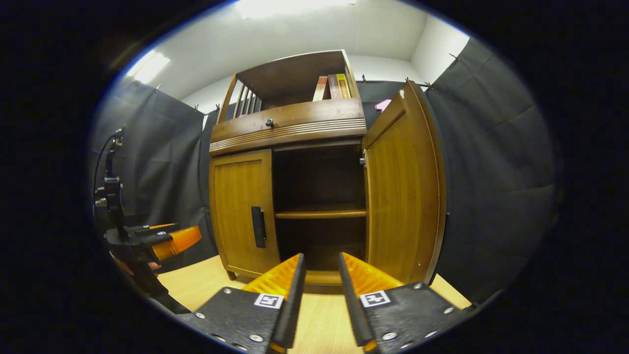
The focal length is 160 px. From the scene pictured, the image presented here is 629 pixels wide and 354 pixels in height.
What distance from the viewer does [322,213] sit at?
17.38 inches

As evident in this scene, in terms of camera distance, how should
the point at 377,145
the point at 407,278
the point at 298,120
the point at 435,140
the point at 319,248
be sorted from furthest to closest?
the point at 319,248
the point at 298,120
the point at 377,145
the point at 407,278
the point at 435,140

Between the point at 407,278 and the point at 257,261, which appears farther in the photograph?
the point at 257,261

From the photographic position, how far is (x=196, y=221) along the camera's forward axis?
2.951 feet

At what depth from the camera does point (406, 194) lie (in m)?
0.180

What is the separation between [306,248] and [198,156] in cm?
122.2

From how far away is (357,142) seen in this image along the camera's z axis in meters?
0.427

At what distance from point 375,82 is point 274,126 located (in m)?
1.026

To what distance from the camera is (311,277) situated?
47.7cm

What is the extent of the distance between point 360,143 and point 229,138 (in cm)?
45.4

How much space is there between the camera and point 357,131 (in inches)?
16.33

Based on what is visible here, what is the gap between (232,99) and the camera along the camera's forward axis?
1214 mm

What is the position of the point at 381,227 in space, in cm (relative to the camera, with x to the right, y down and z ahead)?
(13.0, 10.7, 28.7)

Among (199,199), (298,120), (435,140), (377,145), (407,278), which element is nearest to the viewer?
(435,140)

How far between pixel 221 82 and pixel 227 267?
104.04 inches

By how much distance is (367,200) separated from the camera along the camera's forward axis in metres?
0.390

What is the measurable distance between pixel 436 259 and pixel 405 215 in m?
0.084

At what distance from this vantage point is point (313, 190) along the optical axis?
0.795 m

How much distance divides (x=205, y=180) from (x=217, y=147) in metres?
0.800

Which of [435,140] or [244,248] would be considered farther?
[244,248]

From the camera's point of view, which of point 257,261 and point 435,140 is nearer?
point 435,140

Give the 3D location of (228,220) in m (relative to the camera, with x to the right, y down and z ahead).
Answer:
(-0.318, 0.159, 0.485)

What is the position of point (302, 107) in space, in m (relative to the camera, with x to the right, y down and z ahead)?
(-0.046, -0.273, 0.465)
